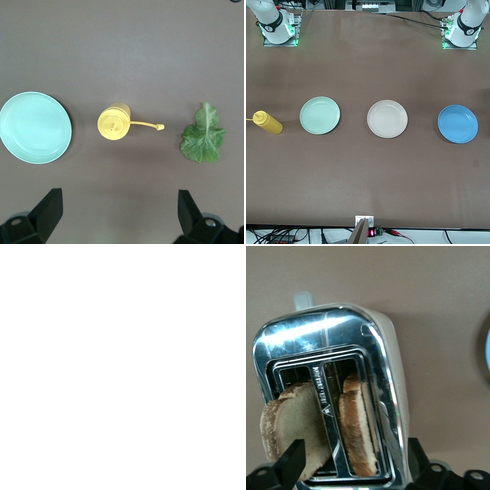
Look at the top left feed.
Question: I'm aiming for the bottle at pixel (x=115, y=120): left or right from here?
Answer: left

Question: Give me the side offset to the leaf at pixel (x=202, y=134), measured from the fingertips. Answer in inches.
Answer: 7.7 in right

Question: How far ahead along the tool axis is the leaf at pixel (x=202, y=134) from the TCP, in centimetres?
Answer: 36.5 cm

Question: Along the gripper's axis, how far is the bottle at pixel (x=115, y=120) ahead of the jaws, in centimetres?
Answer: 21.4 cm

